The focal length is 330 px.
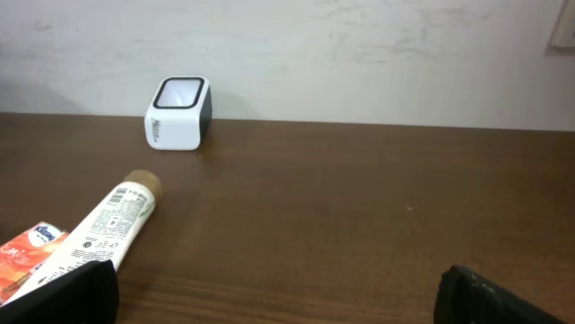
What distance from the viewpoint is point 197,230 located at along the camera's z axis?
1.187 feet

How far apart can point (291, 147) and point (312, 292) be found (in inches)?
11.04

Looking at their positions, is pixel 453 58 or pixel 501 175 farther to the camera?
pixel 453 58

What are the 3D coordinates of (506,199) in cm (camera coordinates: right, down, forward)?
(26.8, 4.6, 41.1)

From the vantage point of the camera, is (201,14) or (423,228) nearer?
(423,228)

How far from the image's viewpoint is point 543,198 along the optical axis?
0.413m

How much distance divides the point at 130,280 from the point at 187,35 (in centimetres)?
42.8

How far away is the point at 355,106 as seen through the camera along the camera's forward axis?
1.961 ft

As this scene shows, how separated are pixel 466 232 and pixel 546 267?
7.1 centimetres

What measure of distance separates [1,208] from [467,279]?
515 millimetres

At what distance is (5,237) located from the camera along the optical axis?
0.350 metres

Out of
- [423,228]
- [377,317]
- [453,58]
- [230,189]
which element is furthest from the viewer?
[453,58]

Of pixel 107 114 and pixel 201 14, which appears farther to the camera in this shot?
pixel 107 114

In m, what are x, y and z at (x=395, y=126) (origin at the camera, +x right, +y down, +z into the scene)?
(0.195, -0.065, 0.604)

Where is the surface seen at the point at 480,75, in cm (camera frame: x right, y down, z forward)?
(31.2, -14.0, 54.2)

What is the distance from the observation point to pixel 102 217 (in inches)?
12.42

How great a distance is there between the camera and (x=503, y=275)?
1.014ft

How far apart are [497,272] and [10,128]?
2.692ft

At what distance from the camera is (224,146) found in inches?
21.27

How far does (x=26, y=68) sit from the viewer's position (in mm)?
634

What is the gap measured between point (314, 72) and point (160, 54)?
28.5 centimetres

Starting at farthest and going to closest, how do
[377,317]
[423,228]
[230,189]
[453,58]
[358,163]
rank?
[453,58] → [358,163] → [230,189] → [423,228] → [377,317]

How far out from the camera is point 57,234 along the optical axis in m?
0.318
